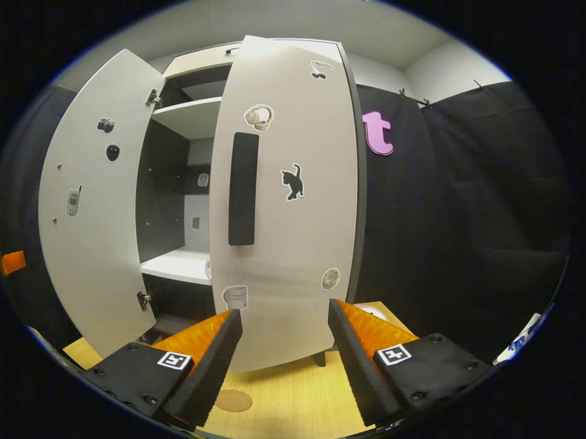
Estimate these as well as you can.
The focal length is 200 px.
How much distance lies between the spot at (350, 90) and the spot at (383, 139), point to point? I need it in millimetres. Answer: Around 665 mm.
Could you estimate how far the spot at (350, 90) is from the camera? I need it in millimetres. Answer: 363 mm.
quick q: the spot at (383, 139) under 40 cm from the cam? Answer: No.
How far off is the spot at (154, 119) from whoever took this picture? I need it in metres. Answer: I'd say 0.368 m.
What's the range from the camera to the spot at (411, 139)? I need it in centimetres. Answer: The depth is 90.5 cm.
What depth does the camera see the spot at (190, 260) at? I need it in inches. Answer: Maybe 19.4 in.
